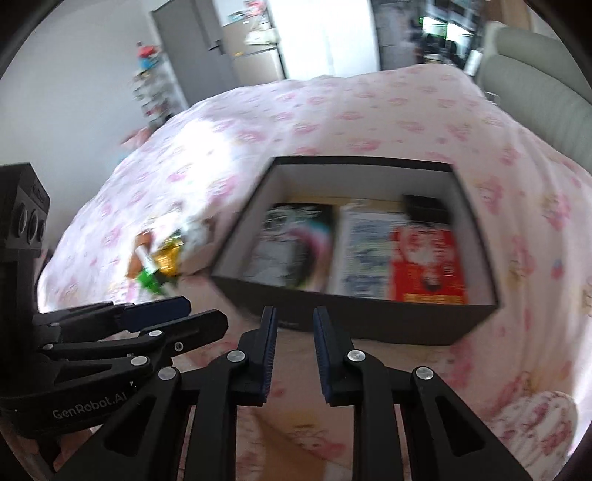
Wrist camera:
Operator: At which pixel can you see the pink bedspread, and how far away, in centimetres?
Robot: (369, 111), 60.5 cm
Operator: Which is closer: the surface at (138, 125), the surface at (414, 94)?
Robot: the surface at (414, 94)
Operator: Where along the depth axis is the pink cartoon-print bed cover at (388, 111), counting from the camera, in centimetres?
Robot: 58.7 cm
